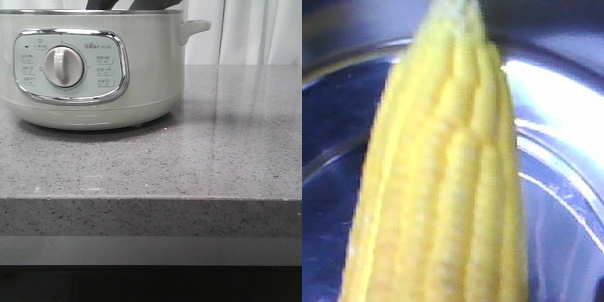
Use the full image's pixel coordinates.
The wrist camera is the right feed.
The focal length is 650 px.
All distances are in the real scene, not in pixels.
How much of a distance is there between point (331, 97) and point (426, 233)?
113 millimetres

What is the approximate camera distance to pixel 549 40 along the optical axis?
22.1 cm

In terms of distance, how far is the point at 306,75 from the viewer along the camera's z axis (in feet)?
0.739

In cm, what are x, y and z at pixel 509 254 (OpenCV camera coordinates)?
(1.2, 2.1, 13.4)

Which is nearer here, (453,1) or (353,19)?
(453,1)

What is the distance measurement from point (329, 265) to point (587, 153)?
9.4 centimetres

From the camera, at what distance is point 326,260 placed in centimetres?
21.4

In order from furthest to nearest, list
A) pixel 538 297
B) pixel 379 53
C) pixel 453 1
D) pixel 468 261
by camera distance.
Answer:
pixel 379 53, pixel 538 297, pixel 453 1, pixel 468 261

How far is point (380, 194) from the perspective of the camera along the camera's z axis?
0.137m

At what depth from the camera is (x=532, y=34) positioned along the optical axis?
0.730ft

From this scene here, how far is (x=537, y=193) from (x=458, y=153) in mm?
92

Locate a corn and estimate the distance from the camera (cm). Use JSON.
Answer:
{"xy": [436, 269], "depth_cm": 12.5}

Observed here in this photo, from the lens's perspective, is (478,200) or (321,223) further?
(321,223)

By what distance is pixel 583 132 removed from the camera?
8.72 inches

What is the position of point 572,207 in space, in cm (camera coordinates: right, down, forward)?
(4.0, 1.9, 22.0)

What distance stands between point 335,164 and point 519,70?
0.236 ft

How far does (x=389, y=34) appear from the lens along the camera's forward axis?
22.6cm

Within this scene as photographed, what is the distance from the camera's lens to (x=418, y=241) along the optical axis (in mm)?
128
